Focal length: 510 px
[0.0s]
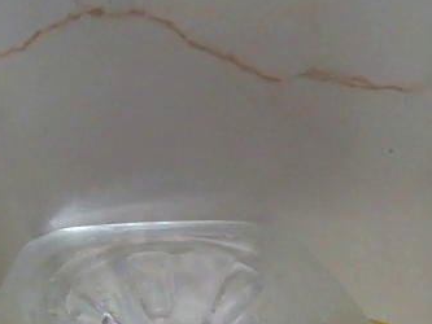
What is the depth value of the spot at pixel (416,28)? 4.3 inches
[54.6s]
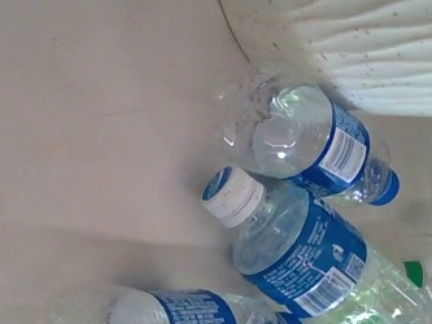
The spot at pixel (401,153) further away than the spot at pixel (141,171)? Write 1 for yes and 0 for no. 1
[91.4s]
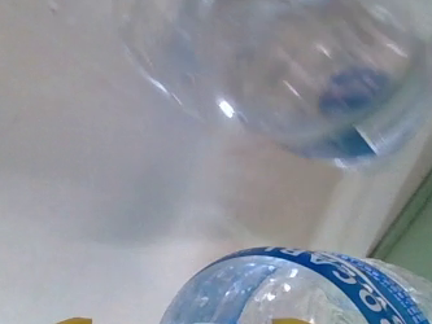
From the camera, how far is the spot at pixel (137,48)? 4.9 inches
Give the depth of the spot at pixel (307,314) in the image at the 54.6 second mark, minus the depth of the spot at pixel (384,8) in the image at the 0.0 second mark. 7.3 inches
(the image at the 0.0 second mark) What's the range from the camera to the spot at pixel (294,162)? 4.3 inches
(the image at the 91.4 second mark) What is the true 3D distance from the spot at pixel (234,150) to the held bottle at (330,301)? 3.1 inches
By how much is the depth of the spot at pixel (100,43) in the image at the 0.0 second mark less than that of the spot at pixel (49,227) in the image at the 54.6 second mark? 5.9 inches
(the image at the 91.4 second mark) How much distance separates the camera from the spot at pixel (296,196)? 10.6 inches
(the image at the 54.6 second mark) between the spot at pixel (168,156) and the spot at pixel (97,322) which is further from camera the spot at pixel (168,156)
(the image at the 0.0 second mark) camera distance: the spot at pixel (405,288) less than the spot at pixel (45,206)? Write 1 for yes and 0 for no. 0
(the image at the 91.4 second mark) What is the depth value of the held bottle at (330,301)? 4.9 inches
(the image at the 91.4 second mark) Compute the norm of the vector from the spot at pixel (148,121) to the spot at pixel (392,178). 13.0 inches
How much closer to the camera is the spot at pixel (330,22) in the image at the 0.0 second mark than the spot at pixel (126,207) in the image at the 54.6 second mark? 6.5 inches
